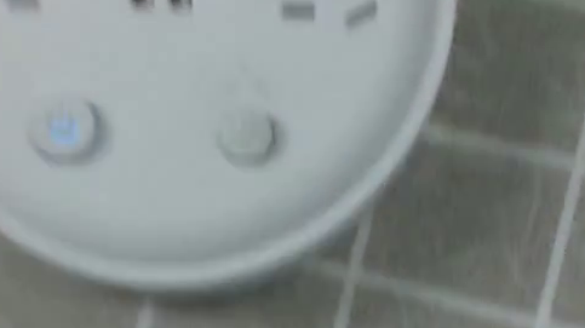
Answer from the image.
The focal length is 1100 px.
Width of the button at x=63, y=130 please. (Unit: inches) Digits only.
0.6
